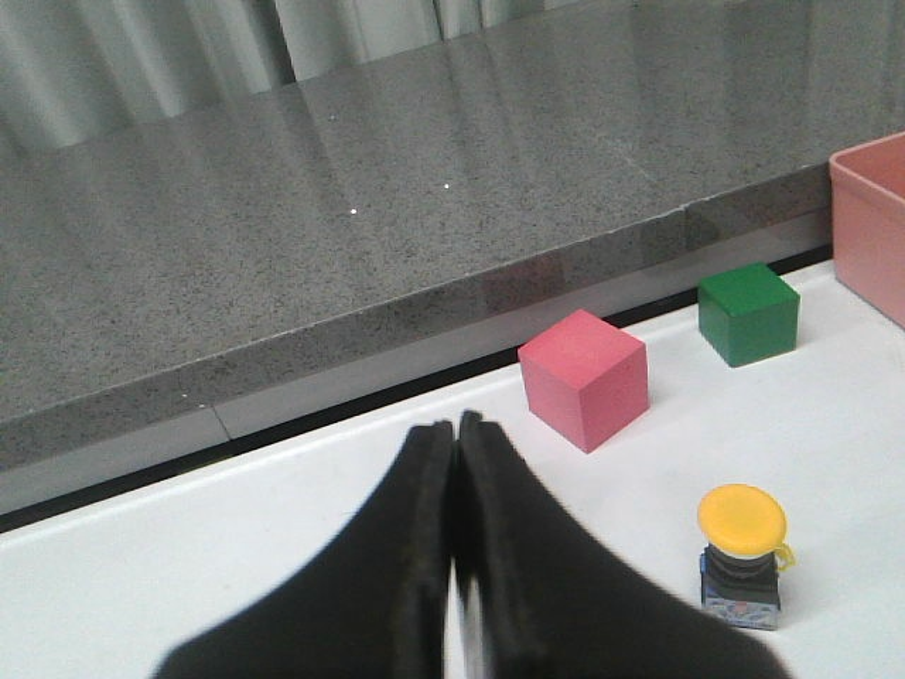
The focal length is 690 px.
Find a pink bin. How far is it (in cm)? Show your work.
Position in the image: (868, 170)
Edges: (867, 143), (867, 300)
Size in pixels = 300 - 143 = 157 px
Real size ≈ 11.5 cm
Distance from the camera = focal length · real size / size in pixels = 690 · 11.5 / 157 = 50.5 cm
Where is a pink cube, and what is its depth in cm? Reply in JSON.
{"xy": [583, 367], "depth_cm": 44.8}
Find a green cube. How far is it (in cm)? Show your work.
Position in the image: (745, 304)
Edges: (700, 328), (800, 299)
Size in pixels = √((800 - 700)² + (328 - 299)²) = 104 px
Real size ≈ 7.2 cm
Distance from the camera = focal length · real size / size in pixels = 690 · 7.2 / 104 = 47.8 cm
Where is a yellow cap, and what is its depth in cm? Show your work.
Position in the image: (743, 522)
Edges: (742, 484), (742, 556)
Size in pixels = 556 - 484 = 72 px
Real size ≈ 3.5 cm
Distance from the camera = focal length · real size / size in pixels = 690 · 3.5 / 72 = 33.5 cm
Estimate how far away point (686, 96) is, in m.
0.665
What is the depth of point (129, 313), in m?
0.553
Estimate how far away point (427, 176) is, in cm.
64.7
